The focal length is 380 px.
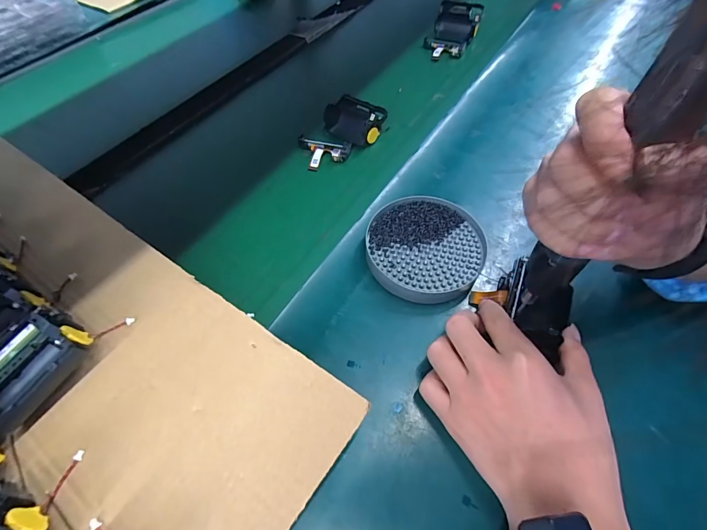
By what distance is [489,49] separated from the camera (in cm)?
60.1

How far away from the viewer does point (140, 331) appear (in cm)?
28.0

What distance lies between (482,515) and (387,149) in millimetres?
397

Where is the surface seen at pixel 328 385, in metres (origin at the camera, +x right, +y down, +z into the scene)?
(-0.017, 0.080, 0.252)

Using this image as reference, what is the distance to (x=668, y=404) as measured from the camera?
296 mm

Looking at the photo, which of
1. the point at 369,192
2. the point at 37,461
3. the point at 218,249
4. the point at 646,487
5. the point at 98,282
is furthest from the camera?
the point at 369,192

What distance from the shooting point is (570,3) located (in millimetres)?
673

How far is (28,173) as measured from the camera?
37.3 centimetres

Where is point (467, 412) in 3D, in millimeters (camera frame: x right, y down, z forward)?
(78, 100, 257)

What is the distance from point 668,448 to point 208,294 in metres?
0.364

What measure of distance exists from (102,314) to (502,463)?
0.302m

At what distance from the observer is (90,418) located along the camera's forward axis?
24.5 centimetres

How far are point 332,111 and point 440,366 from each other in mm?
361

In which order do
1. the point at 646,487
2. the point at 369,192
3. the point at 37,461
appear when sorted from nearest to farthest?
the point at 37,461, the point at 646,487, the point at 369,192

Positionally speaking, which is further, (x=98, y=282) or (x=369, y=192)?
(x=369, y=192)

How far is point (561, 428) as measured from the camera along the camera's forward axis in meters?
0.226

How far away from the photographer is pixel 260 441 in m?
0.231

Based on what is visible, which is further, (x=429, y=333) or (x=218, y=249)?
(x=218, y=249)

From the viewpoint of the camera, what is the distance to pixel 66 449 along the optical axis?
0.235 metres

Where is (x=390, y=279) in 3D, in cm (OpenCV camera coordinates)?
(3.5, 1.4, 35.0)

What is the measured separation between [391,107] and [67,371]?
1.502 feet

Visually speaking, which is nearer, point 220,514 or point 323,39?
point 220,514

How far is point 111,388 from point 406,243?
0.869 feet
